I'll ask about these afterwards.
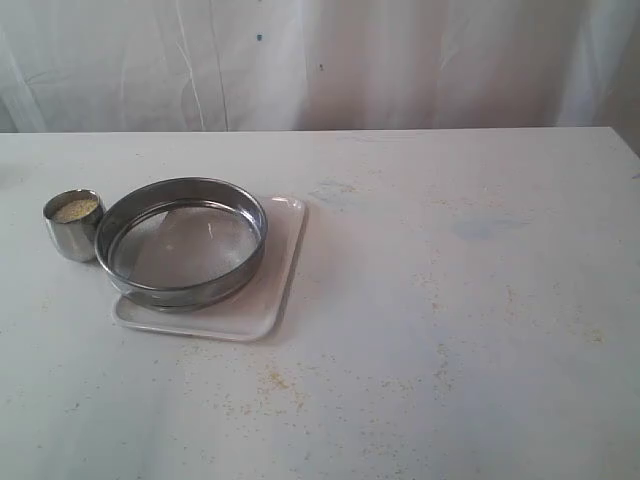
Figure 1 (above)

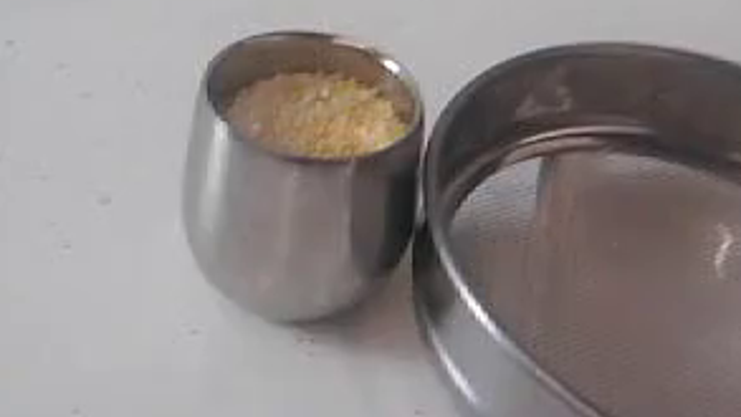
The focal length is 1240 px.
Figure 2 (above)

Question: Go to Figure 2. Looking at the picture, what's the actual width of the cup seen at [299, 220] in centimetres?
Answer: Looks like 7 cm.

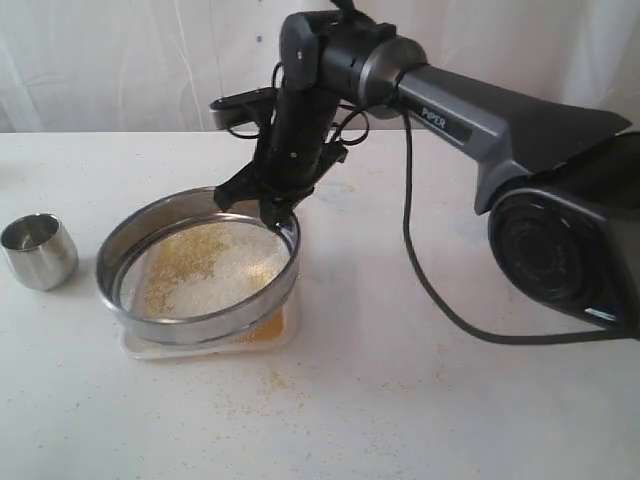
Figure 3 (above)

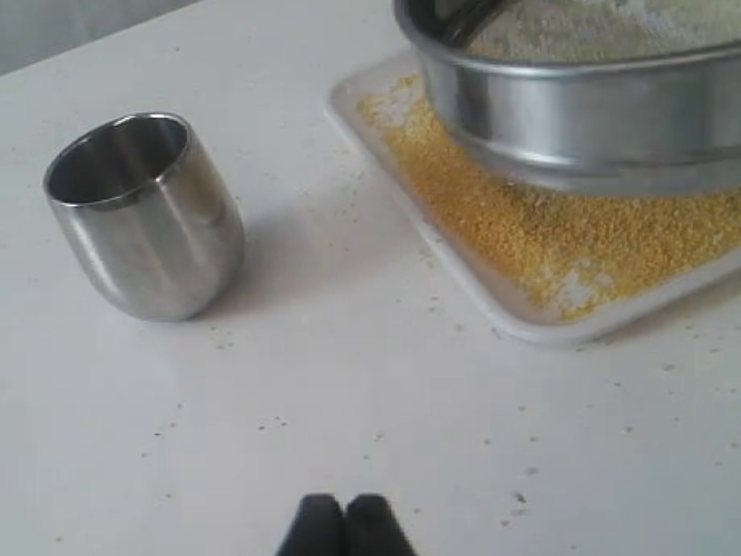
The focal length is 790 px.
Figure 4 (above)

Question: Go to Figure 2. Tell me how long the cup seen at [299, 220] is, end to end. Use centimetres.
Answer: That's around 10 cm.

